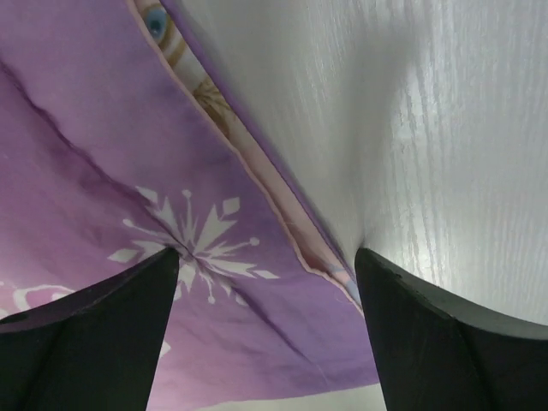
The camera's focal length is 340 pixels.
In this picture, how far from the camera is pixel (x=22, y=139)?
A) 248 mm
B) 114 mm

B

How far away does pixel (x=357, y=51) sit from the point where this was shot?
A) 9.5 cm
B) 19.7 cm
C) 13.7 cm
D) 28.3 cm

A

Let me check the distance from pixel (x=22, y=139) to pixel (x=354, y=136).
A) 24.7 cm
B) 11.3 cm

B

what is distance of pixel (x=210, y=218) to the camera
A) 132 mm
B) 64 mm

A

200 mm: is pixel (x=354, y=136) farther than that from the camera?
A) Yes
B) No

B

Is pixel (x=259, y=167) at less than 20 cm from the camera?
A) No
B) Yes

B

